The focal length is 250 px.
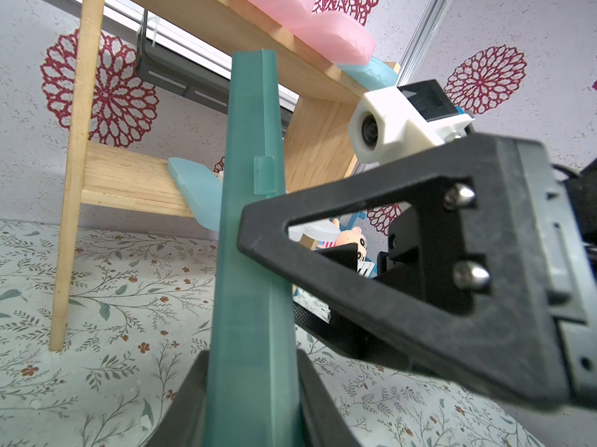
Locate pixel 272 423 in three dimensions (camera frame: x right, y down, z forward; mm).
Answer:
(-7, 49, 65)

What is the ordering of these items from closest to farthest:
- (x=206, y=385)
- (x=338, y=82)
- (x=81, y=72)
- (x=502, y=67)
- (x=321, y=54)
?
(x=206, y=385) < (x=81, y=72) < (x=321, y=54) < (x=338, y=82) < (x=502, y=67)

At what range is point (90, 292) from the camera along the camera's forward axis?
1.183ft

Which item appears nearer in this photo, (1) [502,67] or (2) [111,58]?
(2) [111,58]

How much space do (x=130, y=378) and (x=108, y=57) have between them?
1.776 feet

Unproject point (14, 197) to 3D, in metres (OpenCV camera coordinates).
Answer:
(-0.588, -0.051, 0.429)

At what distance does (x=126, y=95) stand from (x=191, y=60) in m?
0.161

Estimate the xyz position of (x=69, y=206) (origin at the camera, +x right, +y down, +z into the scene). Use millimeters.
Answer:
(-234, -17, 222)

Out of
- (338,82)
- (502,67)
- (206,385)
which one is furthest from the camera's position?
(502,67)

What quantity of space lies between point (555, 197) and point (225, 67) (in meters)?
0.603

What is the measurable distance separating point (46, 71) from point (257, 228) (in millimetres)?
607

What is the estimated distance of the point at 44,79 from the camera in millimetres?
392

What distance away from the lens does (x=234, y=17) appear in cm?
25.9

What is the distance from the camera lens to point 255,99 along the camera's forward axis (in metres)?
0.116

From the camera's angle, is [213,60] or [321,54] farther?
[213,60]

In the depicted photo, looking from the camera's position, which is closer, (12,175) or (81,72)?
(81,72)

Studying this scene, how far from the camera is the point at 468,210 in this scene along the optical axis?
7.7 centimetres

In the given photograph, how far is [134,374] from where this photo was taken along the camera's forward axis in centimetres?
29.8

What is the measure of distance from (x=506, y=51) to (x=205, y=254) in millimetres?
930

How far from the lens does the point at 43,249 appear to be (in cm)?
38.1

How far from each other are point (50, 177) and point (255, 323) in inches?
25.70

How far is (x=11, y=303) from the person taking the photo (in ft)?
0.942

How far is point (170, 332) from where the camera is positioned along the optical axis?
0.376m
